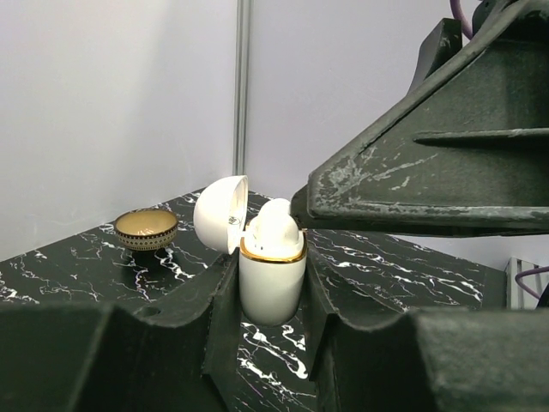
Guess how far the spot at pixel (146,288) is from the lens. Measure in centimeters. 53.0 centimeters
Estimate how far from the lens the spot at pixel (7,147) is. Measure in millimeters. 529 millimeters
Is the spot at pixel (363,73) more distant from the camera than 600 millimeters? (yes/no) Yes
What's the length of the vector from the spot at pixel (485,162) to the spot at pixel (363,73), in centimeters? 73.1 centimeters
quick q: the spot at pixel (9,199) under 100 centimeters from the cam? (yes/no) Yes
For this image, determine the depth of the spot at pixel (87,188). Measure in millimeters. 659 millimeters
